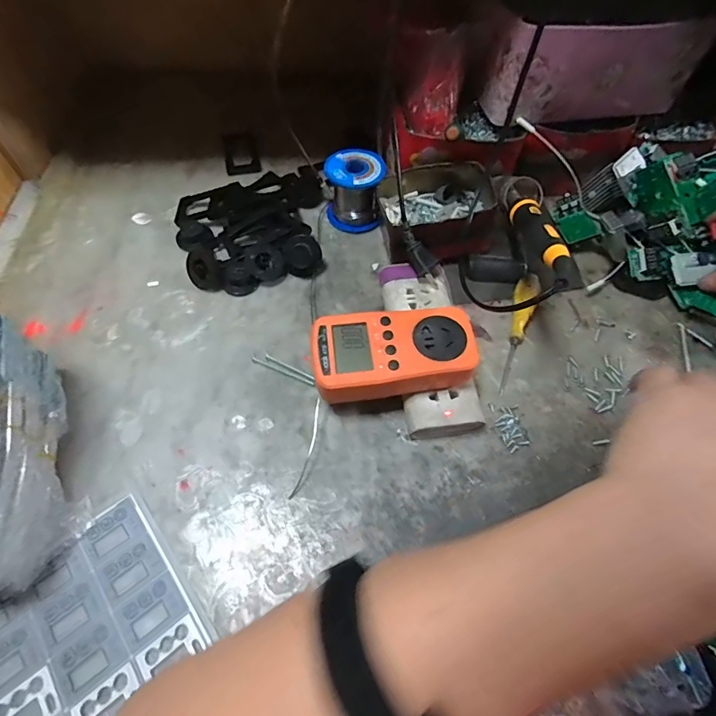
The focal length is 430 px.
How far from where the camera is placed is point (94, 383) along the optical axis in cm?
37.7

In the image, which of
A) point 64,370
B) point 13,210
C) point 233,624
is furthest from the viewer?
point 13,210

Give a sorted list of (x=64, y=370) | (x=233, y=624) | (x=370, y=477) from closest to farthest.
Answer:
(x=233, y=624) → (x=370, y=477) → (x=64, y=370)

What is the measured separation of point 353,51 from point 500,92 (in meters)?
0.268

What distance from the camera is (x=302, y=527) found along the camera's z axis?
0.322 m

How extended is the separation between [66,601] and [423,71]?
0.527 meters

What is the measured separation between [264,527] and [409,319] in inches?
7.71

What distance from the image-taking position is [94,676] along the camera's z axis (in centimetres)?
27.1

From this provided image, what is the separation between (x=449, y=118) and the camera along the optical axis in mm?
433

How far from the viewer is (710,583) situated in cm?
14.9

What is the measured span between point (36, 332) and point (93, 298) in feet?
0.187

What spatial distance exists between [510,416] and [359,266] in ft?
0.705

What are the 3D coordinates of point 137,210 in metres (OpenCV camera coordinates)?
(-0.252, -0.169, 0.490)

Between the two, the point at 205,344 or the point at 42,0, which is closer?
the point at 205,344

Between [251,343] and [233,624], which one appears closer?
[233,624]

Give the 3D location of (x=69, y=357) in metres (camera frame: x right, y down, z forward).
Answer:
(-0.261, -0.001, 0.387)

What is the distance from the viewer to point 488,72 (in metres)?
0.422

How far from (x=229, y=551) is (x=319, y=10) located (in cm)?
63.7

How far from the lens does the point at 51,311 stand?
411 mm

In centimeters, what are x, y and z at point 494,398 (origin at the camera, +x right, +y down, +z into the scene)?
(12.2, 3.6, 38.3)

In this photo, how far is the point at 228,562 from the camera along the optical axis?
309 millimetres

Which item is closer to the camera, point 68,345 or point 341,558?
point 341,558

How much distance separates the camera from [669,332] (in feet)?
1.388
